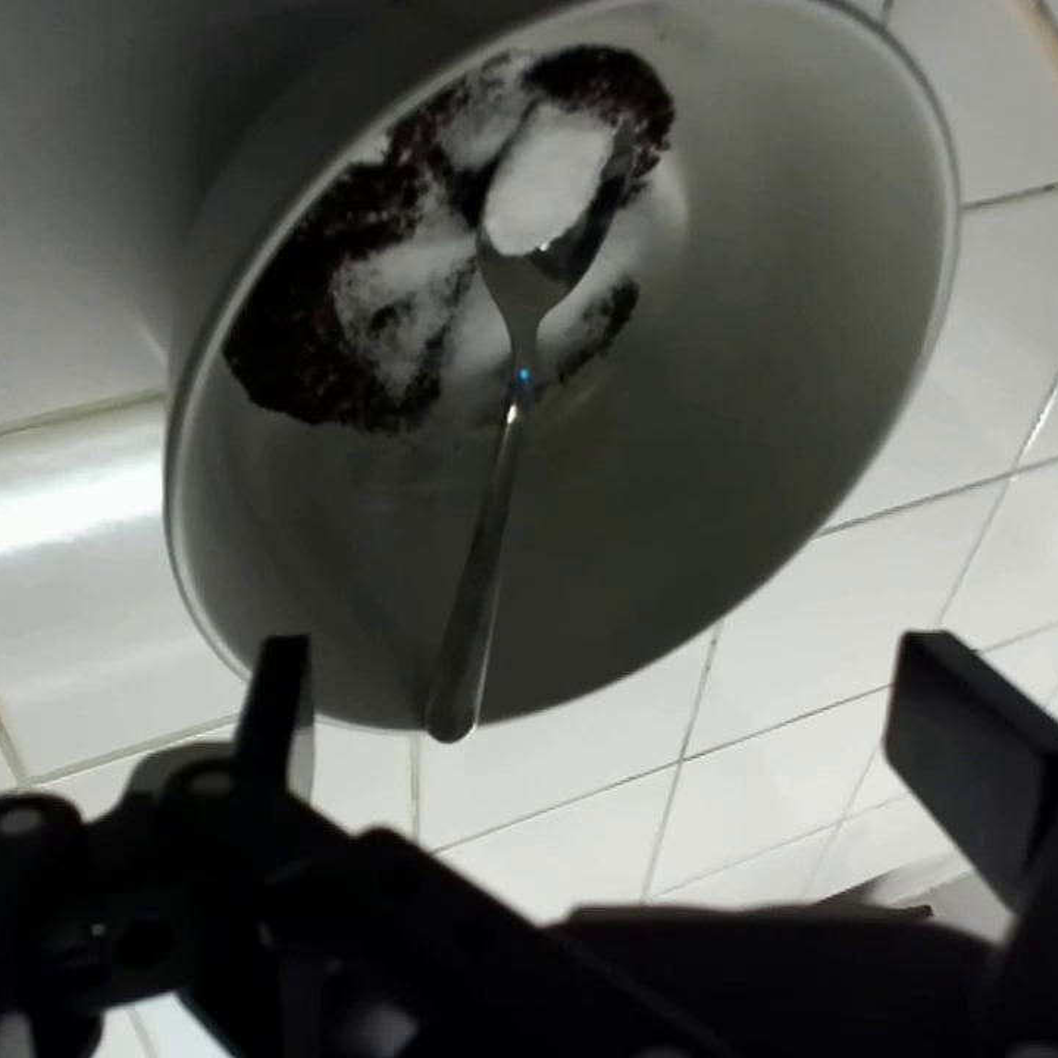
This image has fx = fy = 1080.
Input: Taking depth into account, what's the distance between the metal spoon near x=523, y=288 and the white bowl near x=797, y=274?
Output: 5 cm
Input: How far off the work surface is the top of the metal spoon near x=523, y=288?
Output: 7 cm
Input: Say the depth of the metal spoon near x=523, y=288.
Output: 21 cm
